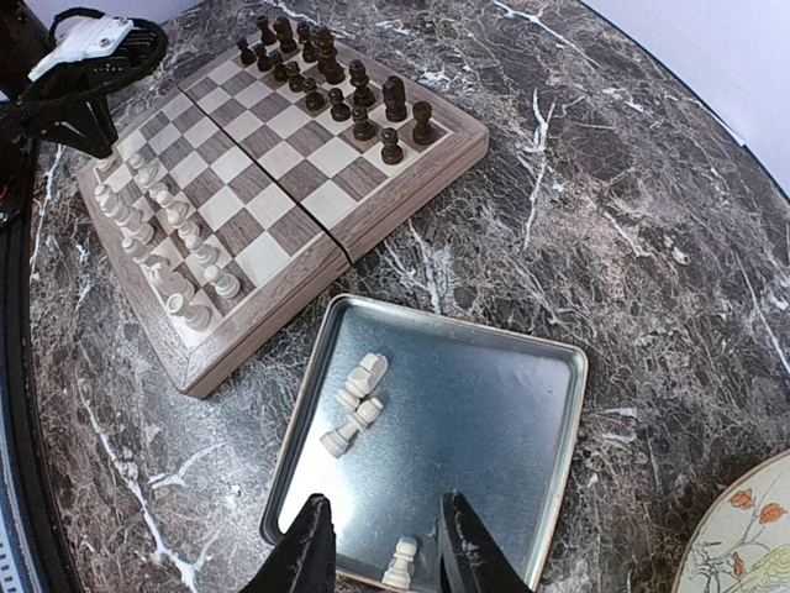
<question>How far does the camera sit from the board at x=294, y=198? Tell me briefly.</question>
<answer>I'd estimate 29.2cm.</answer>
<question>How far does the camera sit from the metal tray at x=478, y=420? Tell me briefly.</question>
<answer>I'd estimate 24.4cm.</answer>
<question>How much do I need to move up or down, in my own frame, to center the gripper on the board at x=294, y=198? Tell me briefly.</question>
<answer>Jog 2.5cm up.</answer>
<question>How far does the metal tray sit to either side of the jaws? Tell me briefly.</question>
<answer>Close to 5.6cm right.</answer>
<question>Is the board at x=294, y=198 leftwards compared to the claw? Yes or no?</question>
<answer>yes</answer>
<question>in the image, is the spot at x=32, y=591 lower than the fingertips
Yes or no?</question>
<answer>Yes.</answer>
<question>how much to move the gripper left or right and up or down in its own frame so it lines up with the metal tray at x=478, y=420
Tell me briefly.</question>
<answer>It's 5.6cm right and 8.5cm down in the gripper's frame.</answer>
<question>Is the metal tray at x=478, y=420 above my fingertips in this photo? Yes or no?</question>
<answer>Yes.</answer>
